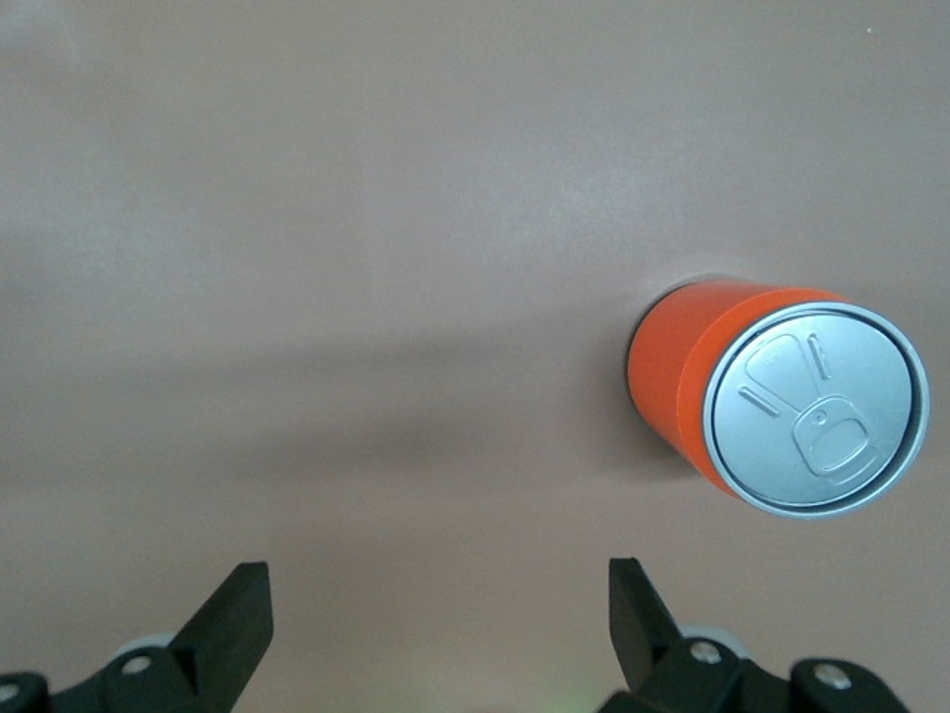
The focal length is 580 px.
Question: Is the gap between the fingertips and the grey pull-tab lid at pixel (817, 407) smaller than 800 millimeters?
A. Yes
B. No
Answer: A

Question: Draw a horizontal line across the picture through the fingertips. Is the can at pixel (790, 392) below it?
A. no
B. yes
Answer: A

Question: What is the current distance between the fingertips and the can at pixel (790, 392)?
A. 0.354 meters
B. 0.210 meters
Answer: A

